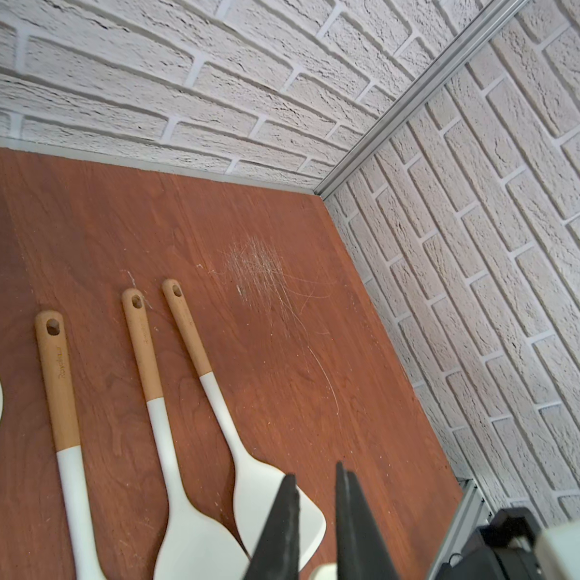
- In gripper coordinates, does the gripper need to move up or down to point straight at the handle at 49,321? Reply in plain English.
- In the gripper's own frame, the vertical direction toward the handle at 49,321 is down.
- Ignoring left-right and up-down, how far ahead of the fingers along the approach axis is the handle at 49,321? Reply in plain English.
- 8.2 inches along the approach axis.
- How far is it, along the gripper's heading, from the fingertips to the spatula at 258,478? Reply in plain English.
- Roughly 7.7 inches ahead of the tips.
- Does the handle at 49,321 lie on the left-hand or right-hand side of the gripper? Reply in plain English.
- It's left for the handle at 49,321.
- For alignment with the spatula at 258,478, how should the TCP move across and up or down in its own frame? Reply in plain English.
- Go 2.9 inches to the left and 10.5 inches down.
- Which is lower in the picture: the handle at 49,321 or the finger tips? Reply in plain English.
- In the picture, the finger tips appear lower than the handle at 49,321.
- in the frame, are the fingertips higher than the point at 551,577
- Yes.
